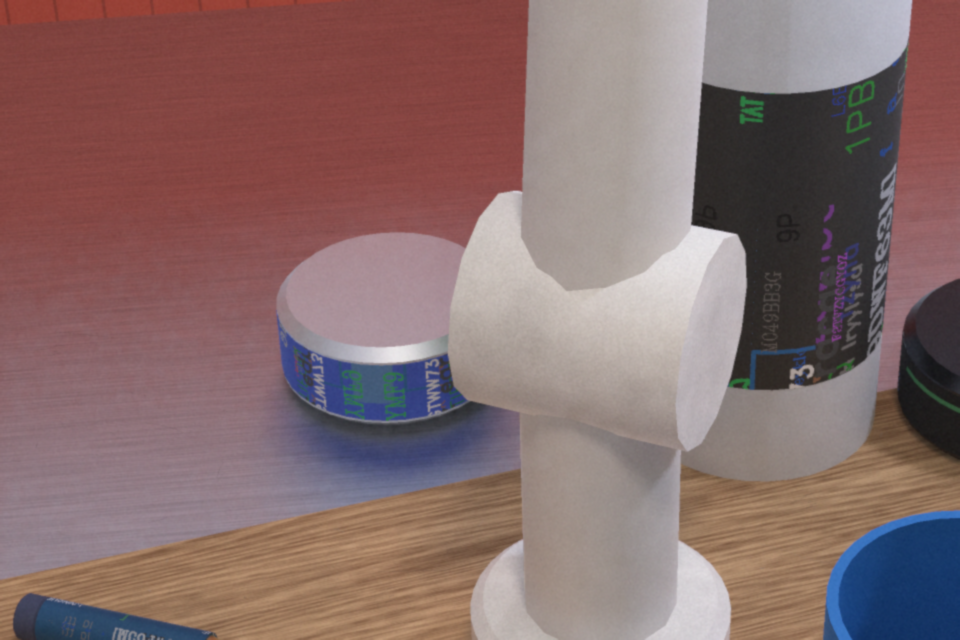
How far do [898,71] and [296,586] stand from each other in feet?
0.854

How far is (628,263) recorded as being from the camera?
0.576 m

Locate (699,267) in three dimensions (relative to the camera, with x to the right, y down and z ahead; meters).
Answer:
(0.058, -0.014, 0.575)

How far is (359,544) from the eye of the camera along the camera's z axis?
0.745 metres

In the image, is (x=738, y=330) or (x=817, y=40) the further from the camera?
(x=817, y=40)

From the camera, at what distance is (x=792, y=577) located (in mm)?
724

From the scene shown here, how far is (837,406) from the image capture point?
756mm

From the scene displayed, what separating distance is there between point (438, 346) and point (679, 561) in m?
0.146

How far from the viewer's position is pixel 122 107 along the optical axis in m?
1.006

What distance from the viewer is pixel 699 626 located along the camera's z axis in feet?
2.149

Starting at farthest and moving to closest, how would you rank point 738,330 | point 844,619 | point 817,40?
point 817,40, point 738,330, point 844,619

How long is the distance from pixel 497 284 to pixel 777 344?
174 millimetres

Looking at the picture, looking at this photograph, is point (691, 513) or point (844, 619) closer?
point (844, 619)

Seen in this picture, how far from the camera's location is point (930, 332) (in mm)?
776

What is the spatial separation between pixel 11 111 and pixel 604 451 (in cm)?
49.1

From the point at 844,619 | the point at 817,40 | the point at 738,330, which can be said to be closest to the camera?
the point at 844,619

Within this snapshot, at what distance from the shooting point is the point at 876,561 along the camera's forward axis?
0.574 meters

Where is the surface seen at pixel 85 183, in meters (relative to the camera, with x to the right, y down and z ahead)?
(-0.172, -0.060, 0.951)

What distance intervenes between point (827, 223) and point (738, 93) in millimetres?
58

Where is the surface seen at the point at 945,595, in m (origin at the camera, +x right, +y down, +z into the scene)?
(0.126, 0.075, 0.590)

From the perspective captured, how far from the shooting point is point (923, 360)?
0.766 m

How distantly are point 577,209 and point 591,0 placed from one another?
0.057 metres
